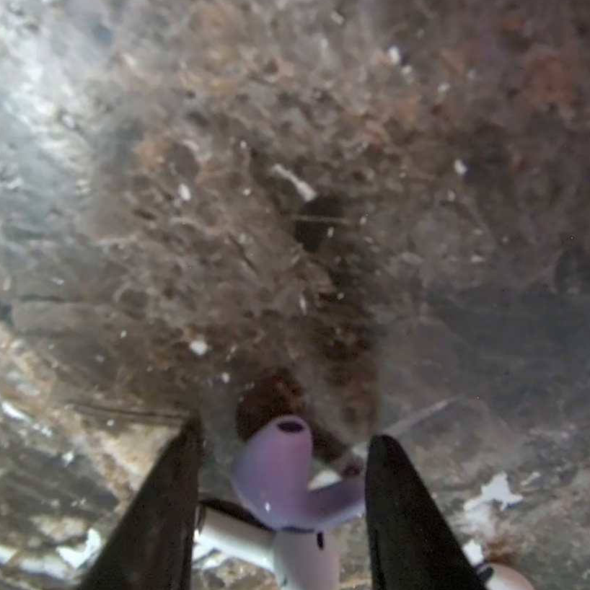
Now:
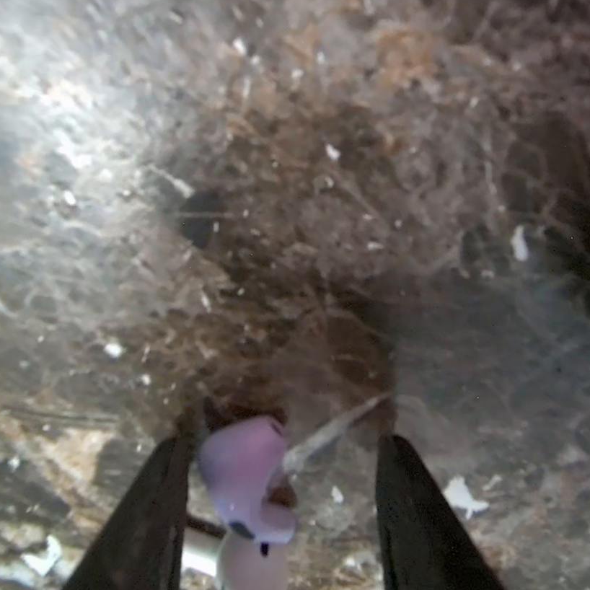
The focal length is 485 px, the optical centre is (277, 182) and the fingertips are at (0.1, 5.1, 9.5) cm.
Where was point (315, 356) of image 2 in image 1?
[398, 360]
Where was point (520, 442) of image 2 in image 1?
[564, 443]
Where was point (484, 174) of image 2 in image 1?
out of view
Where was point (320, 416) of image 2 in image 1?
[389, 416]
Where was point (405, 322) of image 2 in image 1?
[489, 332]
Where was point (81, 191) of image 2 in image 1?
[198, 186]
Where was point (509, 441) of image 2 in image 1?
[554, 442]
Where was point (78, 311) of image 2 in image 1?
[170, 307]
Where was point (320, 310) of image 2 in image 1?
[413, 317]
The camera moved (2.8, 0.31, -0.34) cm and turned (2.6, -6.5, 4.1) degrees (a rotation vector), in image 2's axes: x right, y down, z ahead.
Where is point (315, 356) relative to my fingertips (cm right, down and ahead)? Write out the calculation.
Match in image 1: (398, 360)
Lens distortion: small
With the camera's turn undone = (398, 360) rotated by (-2.6, 6.5, -4.1) degrees = (475, 381)
Parallax in x = 475 - 315 = 160 px
Pixels from centre = 475 - 277 = 198 px
Depth = (focal length * move right - pixels from centre * move ahead) / parallax = (485 * 2.8 - 198 * (-0.34)) / 160 = (1358 - (-67.32)) / 160 = 1425.32 / 160 = 8.9 cm
Right of the camera ≈ 0.7 cm
Down from the camera ≈ 3.0 cm
From the fingertips = (right, down, depth) - fingertips = (0.7, 3.0, 8.9) - (0.1, 5.1, 9.5) = (0.6, -2.1, -0.6) cm
Would the fingertips close on that exact spot? no
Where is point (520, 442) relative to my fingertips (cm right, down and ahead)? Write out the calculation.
Match in image 1: (564, 443)
Lens distortion: small
With the camera's turn undone = (564, 443) rotated by (-2.6, 6.5, -4.1) degrees = (675, 470)
Parallax in x = 675 - 520 = 155 px
Pixels from centre = 675 - 277 = 398 px
Depth = (focal length * move right - pixels from centre * move ahead) / parallax = (485 * 2.8 - 398 * (-0.34)) / 155 = (1358 - (-135.32)) / 155 = 1493.32 / 155 = 9.6 cm
Right of the camera ≈ 4.9 cm
Down from the camera ≈ 4.8 cm
From the fingertips = (right, down, depth) - fingertips = (4.9, 4.8, 9.6) - (0.1, 5.1, 9.5) = (4.8, -0.3, 0.1) cm
Would the fingertips close on that exact spot? maybe
